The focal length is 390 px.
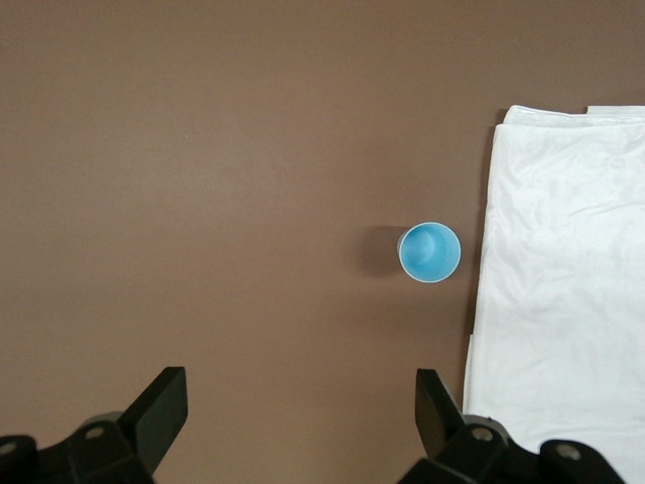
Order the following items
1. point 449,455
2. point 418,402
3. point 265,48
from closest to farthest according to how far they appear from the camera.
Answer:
point 449,455, point 418,402, point 265,48

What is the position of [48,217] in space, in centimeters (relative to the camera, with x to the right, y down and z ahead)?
(-41.7, -4.4, 58.4)

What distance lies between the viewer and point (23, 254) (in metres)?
0.59

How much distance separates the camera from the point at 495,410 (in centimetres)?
57.9

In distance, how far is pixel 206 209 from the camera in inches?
22.71

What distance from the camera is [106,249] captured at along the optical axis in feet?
1.92

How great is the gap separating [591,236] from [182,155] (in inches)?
23.79

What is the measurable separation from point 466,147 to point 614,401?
435 mm

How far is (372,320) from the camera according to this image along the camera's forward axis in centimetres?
58.5

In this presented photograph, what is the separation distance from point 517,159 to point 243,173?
1.292 ft

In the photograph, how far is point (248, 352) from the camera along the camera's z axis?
0.59 meters

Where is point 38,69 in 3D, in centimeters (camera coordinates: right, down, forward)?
(-41.8, -25.9, 56.5)

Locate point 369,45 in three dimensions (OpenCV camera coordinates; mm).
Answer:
(62, -284, 551)

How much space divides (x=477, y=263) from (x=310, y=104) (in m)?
0.34

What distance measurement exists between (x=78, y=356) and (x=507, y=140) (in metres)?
0.72

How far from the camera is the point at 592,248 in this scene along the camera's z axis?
1.839ft

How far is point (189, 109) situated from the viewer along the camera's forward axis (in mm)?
565

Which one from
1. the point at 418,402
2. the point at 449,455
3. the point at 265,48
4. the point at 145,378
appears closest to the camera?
the point at 449,455

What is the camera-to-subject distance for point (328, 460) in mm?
606

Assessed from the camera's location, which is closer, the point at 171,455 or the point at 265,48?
the point at 265,48

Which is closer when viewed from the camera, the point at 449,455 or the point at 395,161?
the point at 449,455

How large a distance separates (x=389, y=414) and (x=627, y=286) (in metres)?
0.40

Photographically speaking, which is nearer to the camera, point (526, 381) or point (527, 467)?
point (527, 467)
